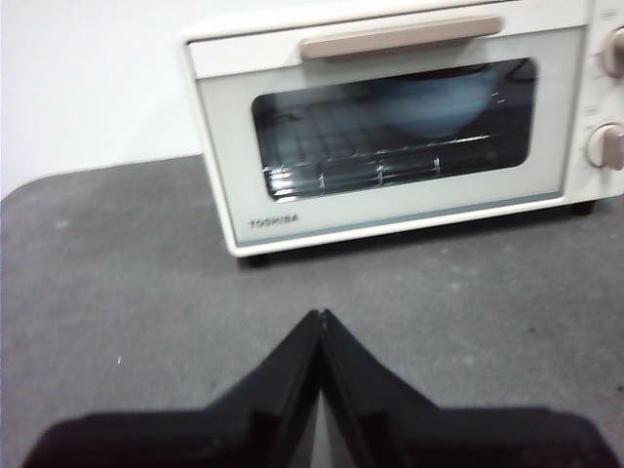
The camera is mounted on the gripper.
<question>Measure the sideways offset of the blue bowl at <434, 102> from the jaws. (Unit: centimetres) Roughly is fine.</question>
<answer>9 cm to the right.</answer>
<question>Quick one: lateral offset from the jaws to the oven at <390, 117>? (Unit: centimetres) Roughly is fine.</question>
<answer>5 cm to the right.</answer>
<question>Can you tell how far the oven at <390, 117> is from the camera? (Unit: centimetres) Roughly is fine.</question>
<answer>Around 34 cm.</answer>
<question>What advance is still needed to bring the fingertips level with the blue bowl at <434, 102>? (Unit: centimetres) Roughly is fine.</question>
<answer>Around 25 cm.</answer>
<question>Report the oven at <390, 117>'s offset above or below the gripper's aim line in the gripper frame. (Unit: centimetres) Roughly is fine.</question>
<answer>4 cm up.</answer>
